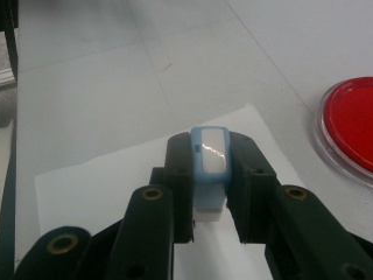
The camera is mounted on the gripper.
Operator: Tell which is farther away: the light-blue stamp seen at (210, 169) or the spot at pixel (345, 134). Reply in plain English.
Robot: Between the spot at pixel (345, 134) and the light-blue stamp seen at (210, 169), the one that lies farther from the camera is the spot at pixel (345, 134).
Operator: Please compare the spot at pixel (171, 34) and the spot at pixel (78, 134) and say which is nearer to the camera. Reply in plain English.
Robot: Depth-wise, of the spot at pixel (171, 34) and the spot at pixel (78, 134), the nearer is the spot at pixel (78, 134).
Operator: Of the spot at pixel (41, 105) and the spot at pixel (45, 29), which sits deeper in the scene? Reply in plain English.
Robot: Of the spot at pixel (41, 105) and the spot at pixel (45, 29), the more remote from the camera is the spot at pixel (45, 29).
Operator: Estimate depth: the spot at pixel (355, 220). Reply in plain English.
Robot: The range from the camera to the spot at pixel (355, 220) is 13.8 cm.
